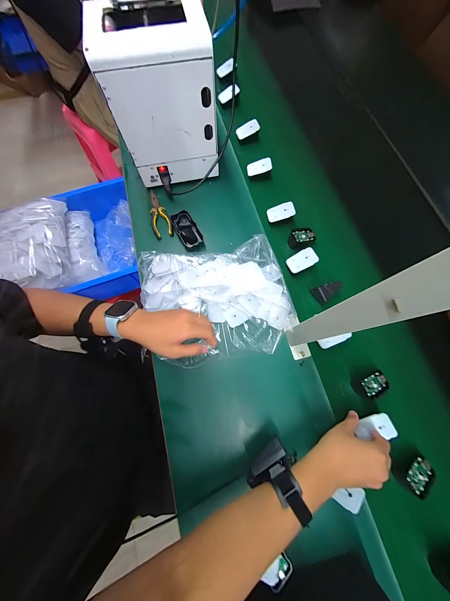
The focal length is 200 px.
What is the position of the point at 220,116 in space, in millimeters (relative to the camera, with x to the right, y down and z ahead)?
(-16, -626, 691)

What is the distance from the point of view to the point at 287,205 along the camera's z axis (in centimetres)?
53.4

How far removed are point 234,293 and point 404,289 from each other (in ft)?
1.10

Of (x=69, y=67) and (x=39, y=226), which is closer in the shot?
(x=39, y=226)

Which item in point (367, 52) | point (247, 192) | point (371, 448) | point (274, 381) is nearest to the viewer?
point (371, 448)

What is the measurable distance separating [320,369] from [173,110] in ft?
2.15

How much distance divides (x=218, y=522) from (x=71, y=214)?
38.75 inches

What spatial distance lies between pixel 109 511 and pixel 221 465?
0.607ft

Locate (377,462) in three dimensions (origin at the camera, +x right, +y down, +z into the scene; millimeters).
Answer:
(234, 249, 311)

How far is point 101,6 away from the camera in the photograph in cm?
36.5

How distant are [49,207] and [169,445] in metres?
0.80

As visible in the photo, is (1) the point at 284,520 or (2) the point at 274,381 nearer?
(1) the point at 284,520

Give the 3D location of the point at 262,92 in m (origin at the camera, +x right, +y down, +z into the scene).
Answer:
(0.177, -0.970, 0.947)

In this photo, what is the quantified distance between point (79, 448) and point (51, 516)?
8.8 centimetres

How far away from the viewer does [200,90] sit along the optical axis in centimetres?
39.6

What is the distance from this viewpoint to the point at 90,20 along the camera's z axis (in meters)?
0.34

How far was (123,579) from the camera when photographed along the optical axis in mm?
238

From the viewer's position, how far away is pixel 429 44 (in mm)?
913

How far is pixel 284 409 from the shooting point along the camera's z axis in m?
0.42

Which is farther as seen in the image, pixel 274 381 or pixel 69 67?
pixel 69 67

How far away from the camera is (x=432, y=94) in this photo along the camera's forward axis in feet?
3.11

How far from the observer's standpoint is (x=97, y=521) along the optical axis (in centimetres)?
27.7

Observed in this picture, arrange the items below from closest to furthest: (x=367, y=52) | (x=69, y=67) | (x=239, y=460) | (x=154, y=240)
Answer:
(x=239, y=460) < (x=154, y=240) < (x=69, y=67) < (x=367, y=52)
